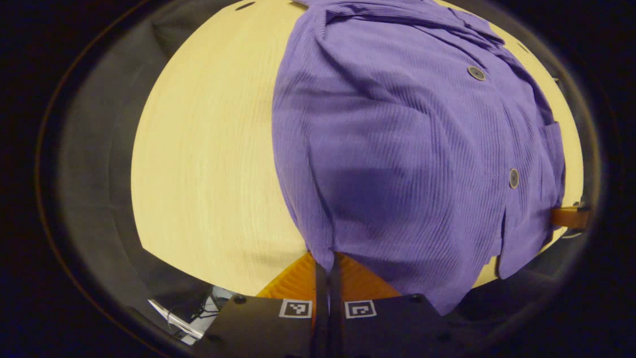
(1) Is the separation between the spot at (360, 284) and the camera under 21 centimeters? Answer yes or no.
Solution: yes
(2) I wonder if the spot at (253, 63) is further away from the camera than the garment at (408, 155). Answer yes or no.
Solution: yes
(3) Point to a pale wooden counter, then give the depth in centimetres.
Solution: (212, 155), 16.2 centimeters
